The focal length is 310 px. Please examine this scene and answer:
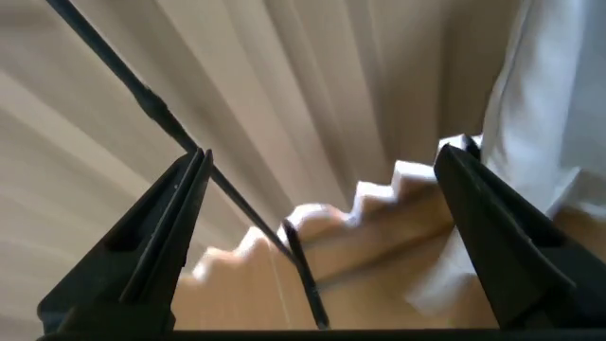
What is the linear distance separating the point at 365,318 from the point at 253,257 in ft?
1.27

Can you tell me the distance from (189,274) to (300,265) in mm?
390

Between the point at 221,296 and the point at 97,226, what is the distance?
45.0 centimetres

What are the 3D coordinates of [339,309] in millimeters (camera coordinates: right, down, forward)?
(111, 402, 868)

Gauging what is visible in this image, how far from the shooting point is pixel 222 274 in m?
1.00

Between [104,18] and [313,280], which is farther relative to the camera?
[313,280]

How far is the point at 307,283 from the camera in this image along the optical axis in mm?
910

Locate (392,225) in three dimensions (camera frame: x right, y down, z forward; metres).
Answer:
(0.285, 0.180, 0.949)

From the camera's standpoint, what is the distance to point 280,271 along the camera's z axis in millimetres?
952

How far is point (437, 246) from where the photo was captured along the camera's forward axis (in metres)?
0.89

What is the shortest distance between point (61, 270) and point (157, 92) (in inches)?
22.21

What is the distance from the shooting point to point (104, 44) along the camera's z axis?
1.188 ft

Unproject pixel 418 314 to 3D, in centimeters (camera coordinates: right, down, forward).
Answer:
(31.6, 39.3, 81.7)

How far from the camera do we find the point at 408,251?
90.0 cm

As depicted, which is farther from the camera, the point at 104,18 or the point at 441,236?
the point at 441,236

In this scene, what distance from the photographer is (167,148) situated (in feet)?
1.96

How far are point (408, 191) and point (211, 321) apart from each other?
2.451 ft

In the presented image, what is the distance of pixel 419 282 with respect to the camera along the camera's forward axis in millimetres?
853

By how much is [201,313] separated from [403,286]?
2.059ft

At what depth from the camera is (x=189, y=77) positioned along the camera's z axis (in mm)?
532
